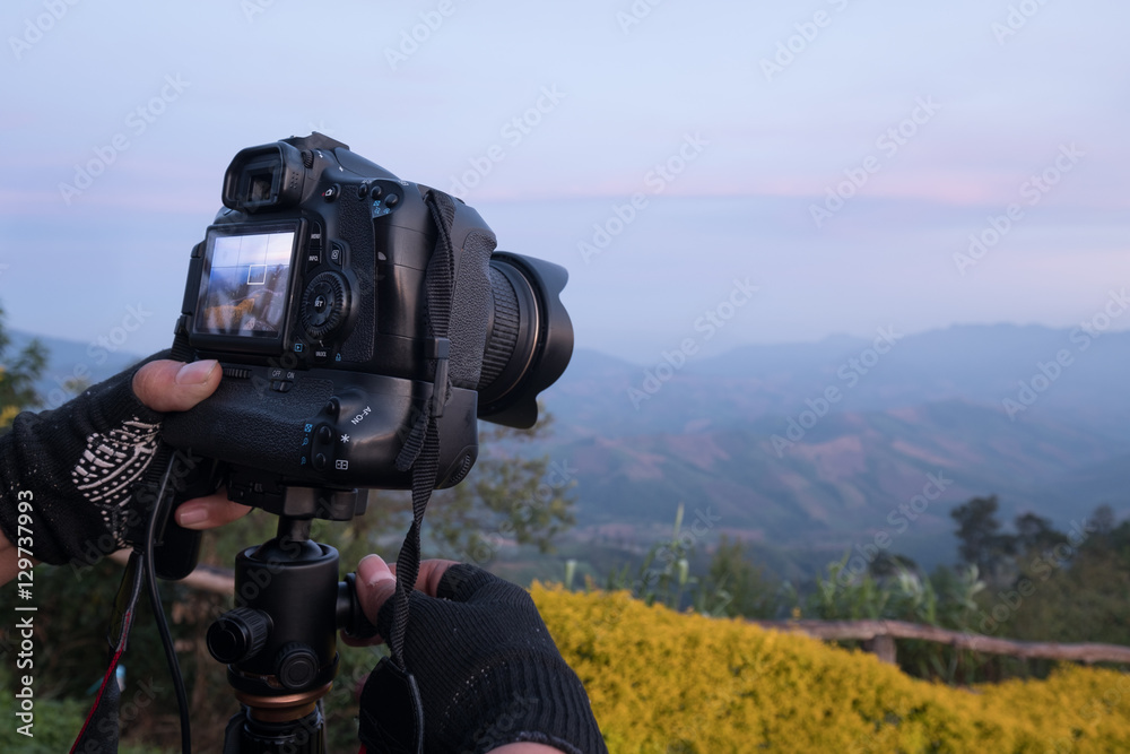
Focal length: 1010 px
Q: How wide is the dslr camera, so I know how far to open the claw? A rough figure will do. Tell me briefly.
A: roughly 15 centimetres
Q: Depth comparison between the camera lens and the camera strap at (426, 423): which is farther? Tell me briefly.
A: The camera lens, by depth.
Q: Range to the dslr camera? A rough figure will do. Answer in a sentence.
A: The camera is 39 centimetres from the dslr camera.
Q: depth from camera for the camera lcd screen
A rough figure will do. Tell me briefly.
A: Somewhere near 42 centimetres.
